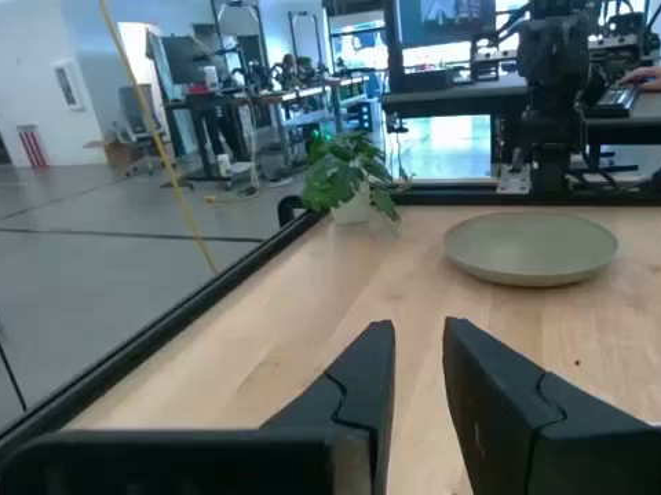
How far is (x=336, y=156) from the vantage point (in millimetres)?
688

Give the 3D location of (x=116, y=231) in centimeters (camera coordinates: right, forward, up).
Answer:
(-157.5, 344.9, 11.6)

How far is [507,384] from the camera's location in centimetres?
6.8

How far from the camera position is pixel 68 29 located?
4843 mm

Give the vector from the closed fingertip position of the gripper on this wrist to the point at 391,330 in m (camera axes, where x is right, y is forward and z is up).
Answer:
(-0.007, -0.011, 0.002)

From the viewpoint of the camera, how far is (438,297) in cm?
46.1

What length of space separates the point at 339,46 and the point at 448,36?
3.201 metres

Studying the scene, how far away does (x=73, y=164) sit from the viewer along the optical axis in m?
5.636

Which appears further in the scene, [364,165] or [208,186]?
[208,186]

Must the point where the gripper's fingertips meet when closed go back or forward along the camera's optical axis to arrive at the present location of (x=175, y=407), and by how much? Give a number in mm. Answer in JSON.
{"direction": "forward", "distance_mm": 259}

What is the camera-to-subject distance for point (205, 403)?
14.33 inches

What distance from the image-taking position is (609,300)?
0.405 metres

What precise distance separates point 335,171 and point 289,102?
11.947 ft

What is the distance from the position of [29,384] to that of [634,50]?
2.122m

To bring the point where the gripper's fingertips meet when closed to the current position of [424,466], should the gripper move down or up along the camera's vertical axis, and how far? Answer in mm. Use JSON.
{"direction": "down", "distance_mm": 117}

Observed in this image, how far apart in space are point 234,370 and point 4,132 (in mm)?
6053

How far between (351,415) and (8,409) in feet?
6.728

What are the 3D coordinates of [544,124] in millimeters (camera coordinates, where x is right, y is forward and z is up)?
(316, 632, 182)

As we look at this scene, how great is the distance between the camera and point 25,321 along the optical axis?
230.0 cm

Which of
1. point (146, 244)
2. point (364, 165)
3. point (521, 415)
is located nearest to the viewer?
point (521, 415)

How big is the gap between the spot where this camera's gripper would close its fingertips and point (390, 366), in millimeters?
27

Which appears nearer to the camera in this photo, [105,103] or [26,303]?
[26,303]

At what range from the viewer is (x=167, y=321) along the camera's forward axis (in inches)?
18.75

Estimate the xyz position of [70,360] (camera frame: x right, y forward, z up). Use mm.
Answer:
(-1053, 1906, -464)

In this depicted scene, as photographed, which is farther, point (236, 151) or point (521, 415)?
point (236, 151)

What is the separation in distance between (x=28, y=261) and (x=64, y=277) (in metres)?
0.508

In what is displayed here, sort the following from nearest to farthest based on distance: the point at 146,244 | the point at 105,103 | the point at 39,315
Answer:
the point at 39,315 < the point at 146,244 < the point at 105,103
